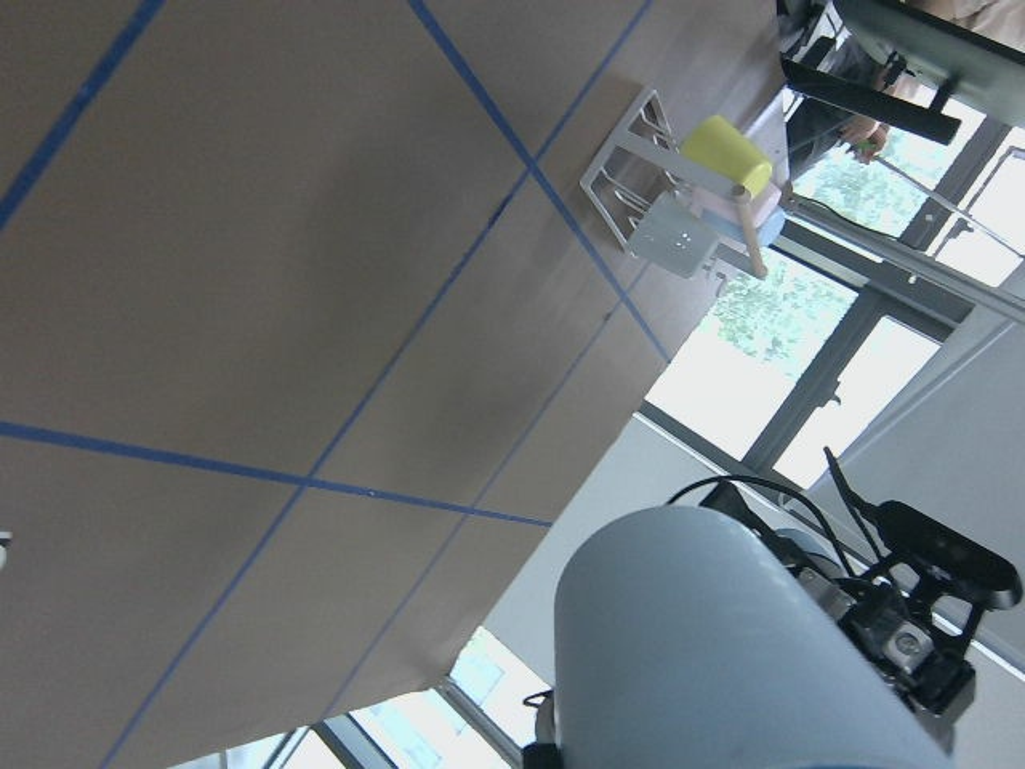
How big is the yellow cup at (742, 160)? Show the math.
True size ≈ 9.7 cm
Edges: (693, 130), (770, 177)
Size in the image = √((770 - 693)² + (177 - 130)²) = 90 px
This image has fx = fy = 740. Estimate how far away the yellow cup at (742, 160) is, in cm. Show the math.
Depth = focal length × true size / size in the image = 740 × 9.7 / 90 = 79.8 cm
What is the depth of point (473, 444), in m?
1.003
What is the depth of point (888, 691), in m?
0.136
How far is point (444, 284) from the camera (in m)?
0.752
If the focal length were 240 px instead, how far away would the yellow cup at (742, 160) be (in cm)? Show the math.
Depth = focal length × true size / size in the image = 240 × 9.7 / 90 = 25.9 cm
